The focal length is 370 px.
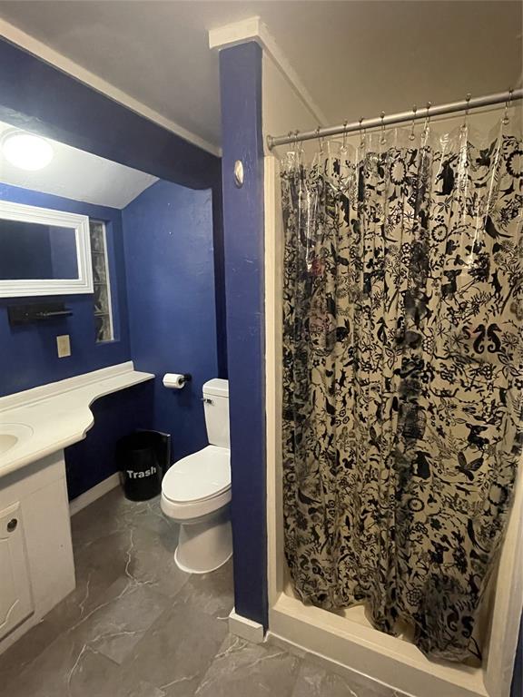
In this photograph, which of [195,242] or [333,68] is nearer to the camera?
[333,68]

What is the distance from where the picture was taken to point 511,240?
1.00 m

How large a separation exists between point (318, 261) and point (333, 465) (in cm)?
74

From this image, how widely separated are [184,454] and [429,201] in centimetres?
217

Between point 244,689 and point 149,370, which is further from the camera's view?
point 149,370

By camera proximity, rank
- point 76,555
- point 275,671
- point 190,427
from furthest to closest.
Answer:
point 190,427, point 76,555, point 275,671

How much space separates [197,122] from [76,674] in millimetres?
2405

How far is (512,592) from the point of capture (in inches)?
43.6

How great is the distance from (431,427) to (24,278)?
2.09 m

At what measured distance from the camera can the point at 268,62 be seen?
126cm

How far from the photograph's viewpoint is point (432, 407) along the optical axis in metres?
1.16

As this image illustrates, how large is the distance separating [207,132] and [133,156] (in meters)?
0.47

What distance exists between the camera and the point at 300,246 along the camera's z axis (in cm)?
126

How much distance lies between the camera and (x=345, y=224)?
120 cm

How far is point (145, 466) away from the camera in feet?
7.93

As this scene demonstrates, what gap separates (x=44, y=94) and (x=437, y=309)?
152 centimetres

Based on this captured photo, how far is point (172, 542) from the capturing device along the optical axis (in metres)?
2.07

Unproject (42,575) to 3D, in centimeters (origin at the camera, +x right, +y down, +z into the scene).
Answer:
(-97, 100, 162)

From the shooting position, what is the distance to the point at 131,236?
8.09 ft

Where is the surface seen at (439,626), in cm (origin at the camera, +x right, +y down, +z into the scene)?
(60, 95, 124)

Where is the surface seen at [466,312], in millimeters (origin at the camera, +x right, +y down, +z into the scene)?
(602, -105, 1074)

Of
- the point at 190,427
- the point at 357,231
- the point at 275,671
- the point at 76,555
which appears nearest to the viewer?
the point at 357,231

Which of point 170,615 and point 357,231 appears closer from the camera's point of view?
point 357,231
